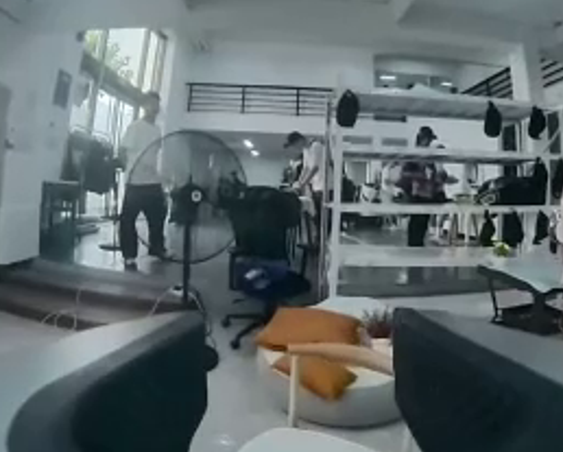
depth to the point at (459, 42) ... 2.83 m
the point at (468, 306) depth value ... 2.75 m
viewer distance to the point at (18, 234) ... 2.96 m
